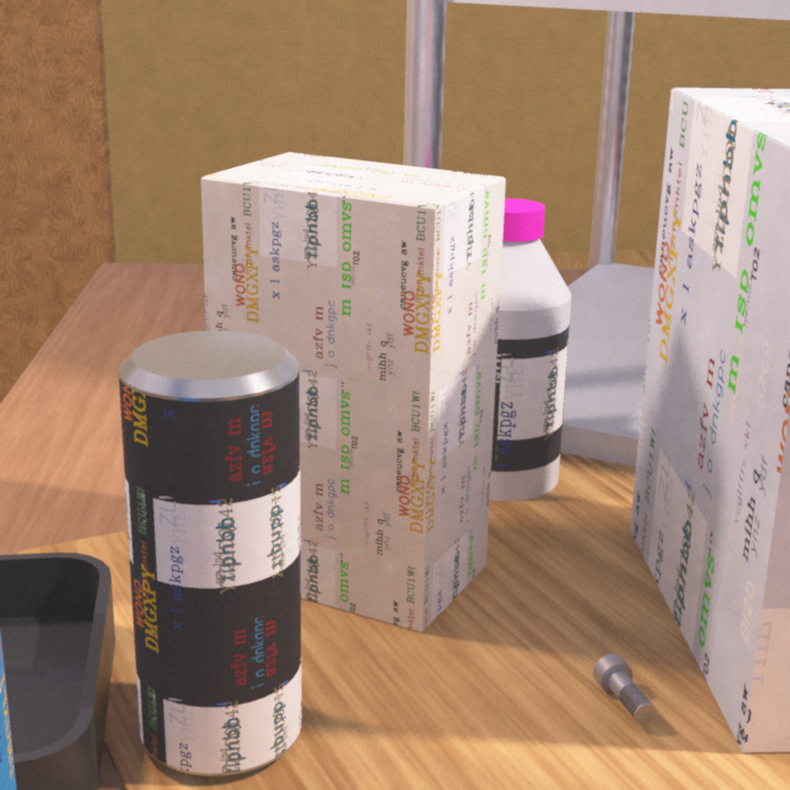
From the camera, how far is the bolt at (622, 686)? Reply in plain English.

I'd estimate 44.4 centimeters.

Work out which of the can at (214, 548) and the box at (373, 362) is closer to the camera. Reply in plain English.

It's the can.

Between the bolt at (622, 686) and the spot at pixel (326, 212), what's the distance? Reply in plain English.

Looks like 19.4 centimeters.

is the camera less than 180 centimeters away from the spot at pixel (352, 150)

Nope

From this vantage point, how far off is the spot at pixel (205, 608)? Reply in plain English.

Close to 38.2 centimeters.

